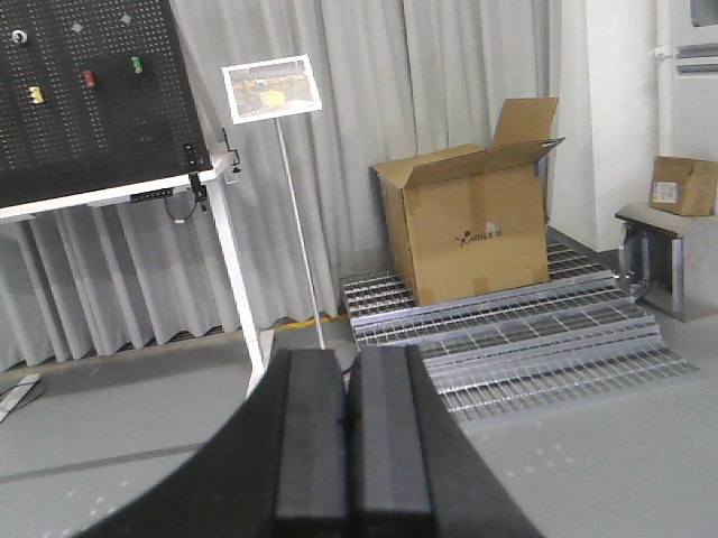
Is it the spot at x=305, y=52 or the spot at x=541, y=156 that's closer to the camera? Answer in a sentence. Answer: Of the spot at x=305, y=52 and the spot at x=541, y=156, the lower depth value goes to the spot at x=541, y=156.
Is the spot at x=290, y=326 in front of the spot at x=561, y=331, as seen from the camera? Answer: no
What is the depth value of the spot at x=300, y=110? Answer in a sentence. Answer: The range from the camera to the spot at x=300, y=110 is 6.0 ft.
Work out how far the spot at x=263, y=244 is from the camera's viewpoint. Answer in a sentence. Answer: From where the picture was taken, the spot at x=263, y=244 is about 8.2 ft away.
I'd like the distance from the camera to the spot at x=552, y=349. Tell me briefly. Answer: The spot at x=552, y=349 sits 6.0 ft from the camera.
